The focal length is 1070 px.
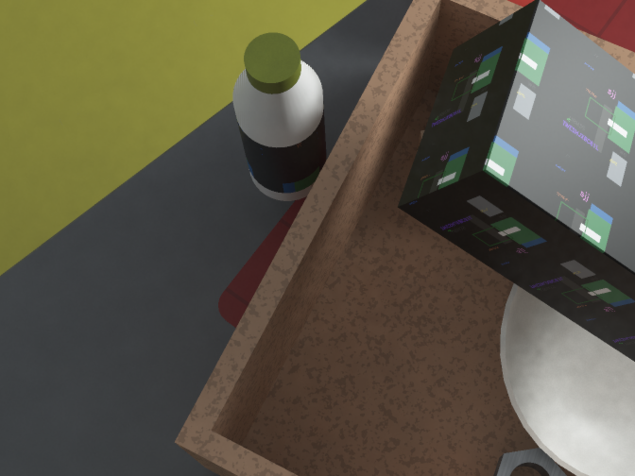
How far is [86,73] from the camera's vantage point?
60.22 inches

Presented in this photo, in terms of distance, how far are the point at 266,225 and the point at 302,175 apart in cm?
5.1

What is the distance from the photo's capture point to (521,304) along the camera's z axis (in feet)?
2.03

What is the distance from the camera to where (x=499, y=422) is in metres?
0.65

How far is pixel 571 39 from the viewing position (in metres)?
0.51

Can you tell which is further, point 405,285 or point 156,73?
point 156,73

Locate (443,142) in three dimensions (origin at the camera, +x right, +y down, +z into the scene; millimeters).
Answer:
(60, -46, 508)

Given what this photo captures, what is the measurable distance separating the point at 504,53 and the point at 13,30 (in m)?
1.20

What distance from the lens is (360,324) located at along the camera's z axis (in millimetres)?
666

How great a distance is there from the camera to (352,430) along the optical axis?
0.65 metres

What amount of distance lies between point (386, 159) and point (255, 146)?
0.10 meters

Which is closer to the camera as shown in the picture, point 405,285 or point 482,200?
point 482,200

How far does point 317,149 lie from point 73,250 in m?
0.18

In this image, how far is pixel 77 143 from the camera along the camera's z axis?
149.6cm

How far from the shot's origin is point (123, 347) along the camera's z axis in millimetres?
669

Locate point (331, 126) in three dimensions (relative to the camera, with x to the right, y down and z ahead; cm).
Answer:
(0.9, -7.5, 71.2)

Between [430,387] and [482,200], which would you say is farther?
[430,387]

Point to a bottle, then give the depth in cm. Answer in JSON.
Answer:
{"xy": [280, 117], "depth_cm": 58.6}
